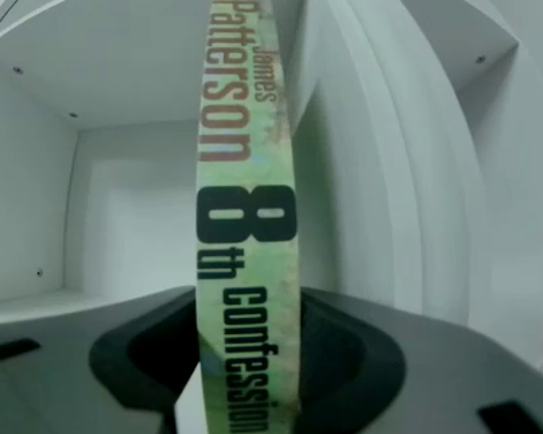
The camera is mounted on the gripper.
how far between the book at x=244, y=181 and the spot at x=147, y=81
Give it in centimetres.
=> Roughly 23.8 cm
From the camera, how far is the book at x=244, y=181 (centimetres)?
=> Roughly 8.4 cm
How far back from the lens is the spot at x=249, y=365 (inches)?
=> Roughly 3.1 in
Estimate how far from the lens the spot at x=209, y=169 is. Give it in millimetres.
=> Roughly 82 mm
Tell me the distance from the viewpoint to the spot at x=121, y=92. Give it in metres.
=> Roughly 0.202 m
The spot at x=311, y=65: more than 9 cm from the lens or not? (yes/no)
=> Yes
